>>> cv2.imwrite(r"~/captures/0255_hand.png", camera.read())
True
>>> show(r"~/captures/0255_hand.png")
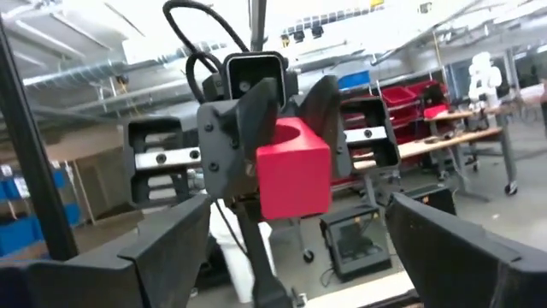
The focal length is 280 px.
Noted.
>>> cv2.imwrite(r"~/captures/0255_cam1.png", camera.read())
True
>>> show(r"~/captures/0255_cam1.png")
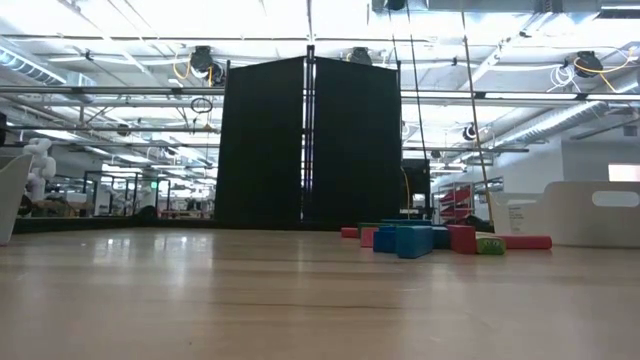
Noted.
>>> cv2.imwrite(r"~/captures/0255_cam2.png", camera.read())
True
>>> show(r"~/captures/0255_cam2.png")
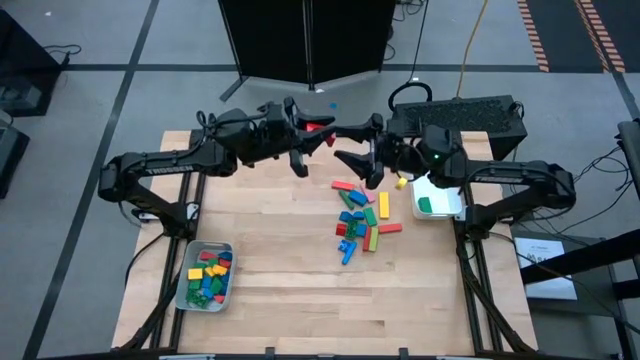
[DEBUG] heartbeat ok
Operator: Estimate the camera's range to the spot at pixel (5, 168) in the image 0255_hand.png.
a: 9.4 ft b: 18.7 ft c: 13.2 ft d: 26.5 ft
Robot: a
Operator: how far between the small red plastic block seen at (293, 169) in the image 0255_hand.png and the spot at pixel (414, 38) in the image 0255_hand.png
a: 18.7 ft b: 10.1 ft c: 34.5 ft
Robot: a
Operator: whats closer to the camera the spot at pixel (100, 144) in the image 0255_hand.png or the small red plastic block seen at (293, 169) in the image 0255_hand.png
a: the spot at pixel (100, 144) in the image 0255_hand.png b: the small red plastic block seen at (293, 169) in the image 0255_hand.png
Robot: b
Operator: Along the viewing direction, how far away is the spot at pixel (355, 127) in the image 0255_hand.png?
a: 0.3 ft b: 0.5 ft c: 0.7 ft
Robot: c
